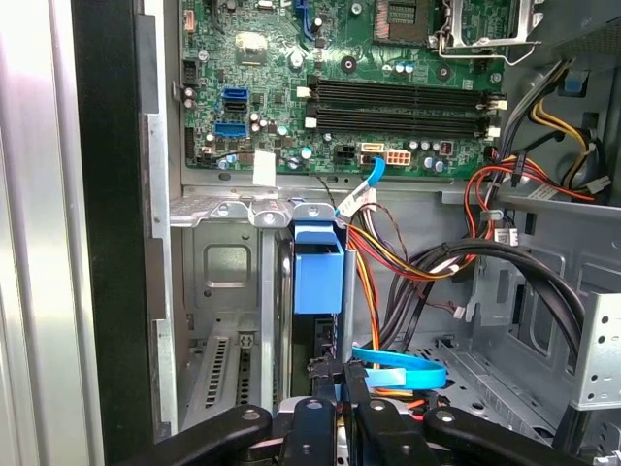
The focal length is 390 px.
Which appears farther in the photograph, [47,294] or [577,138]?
[47,294]

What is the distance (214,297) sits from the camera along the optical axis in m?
0.324

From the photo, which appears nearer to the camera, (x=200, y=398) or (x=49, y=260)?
(x=200, y=398)

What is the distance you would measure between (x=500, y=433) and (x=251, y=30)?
287mm

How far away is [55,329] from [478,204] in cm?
36.9

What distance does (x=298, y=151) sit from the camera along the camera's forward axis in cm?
29.6

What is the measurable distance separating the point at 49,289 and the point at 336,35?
303mm

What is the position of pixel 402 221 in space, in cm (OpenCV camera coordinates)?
(7.9, -1.4, 33.3)

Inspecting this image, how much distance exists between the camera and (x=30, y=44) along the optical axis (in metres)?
0.277

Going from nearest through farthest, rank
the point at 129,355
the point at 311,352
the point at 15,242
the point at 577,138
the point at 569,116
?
the point at 129,355
the point at 311,352
the point at 577,138
the point at 15,242
the point at 569,116

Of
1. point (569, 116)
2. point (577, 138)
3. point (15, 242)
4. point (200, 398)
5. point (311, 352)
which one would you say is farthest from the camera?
point (569, 116)

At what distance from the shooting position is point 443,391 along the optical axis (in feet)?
0.926

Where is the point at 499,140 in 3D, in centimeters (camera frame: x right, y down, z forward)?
(15.8, -8.2, 32.0)

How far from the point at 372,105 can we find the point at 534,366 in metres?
0.225

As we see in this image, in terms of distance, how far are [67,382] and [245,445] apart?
304 millimetres

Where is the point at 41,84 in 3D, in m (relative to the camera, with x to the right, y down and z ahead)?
(-0.201, -0.114, 0.283)

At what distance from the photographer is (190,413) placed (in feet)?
0.711

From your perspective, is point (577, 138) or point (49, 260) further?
point (49, 260)

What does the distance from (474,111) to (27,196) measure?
359 millimetres

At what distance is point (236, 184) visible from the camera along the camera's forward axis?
301mm

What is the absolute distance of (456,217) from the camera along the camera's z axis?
0.339 m

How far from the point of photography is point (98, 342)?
0.143 meters

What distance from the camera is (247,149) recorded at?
0.955 feet
